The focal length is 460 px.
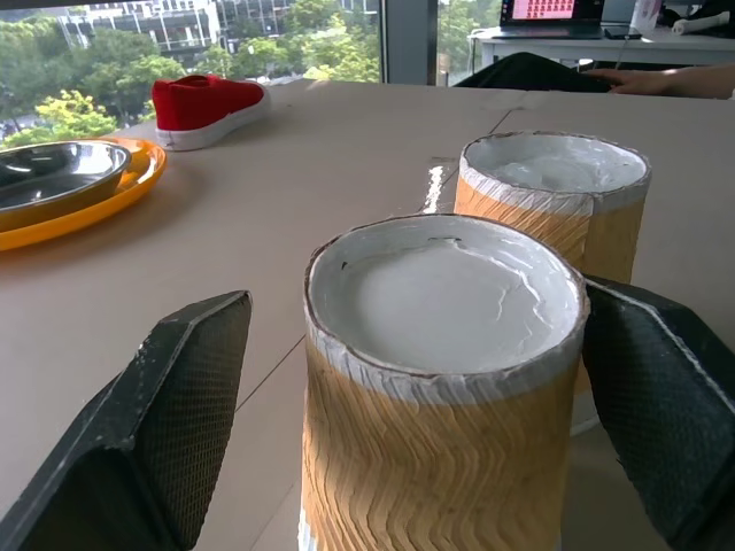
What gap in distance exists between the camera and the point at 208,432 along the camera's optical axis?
0.247ft

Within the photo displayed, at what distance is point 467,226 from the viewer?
0.105 meters

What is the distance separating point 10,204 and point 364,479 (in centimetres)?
38.7

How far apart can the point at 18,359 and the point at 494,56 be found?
143.5 centimetres

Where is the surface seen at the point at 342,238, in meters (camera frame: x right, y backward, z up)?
(-0.006, -0.101, 0.009)

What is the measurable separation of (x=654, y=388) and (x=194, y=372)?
0.071m

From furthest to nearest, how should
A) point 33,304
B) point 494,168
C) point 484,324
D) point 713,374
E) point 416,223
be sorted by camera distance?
1. point 33,304
2. point 494,168
3. point 416,223
4. point 484,324
5. point 713,374

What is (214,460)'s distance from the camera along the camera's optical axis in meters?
0.077

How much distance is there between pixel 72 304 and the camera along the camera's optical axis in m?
0.233

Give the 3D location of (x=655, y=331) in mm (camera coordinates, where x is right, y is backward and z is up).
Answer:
(45, -70, -8)

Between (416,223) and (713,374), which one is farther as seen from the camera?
(416,223)

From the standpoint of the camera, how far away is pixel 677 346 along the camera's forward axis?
65mm

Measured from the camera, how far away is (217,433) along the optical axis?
80 mm

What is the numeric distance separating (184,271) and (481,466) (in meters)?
0.221

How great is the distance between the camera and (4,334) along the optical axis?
21.5cm

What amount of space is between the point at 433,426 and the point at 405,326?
19mm

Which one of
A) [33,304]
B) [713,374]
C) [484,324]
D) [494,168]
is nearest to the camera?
[713,374]

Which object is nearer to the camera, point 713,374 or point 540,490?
point 713,374

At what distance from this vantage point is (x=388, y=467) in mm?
74

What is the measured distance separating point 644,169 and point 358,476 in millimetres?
112

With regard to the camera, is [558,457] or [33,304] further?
[33,304]

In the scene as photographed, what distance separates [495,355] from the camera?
7.2cm

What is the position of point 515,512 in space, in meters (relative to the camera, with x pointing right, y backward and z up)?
(0.026, -0.079, -0.041)
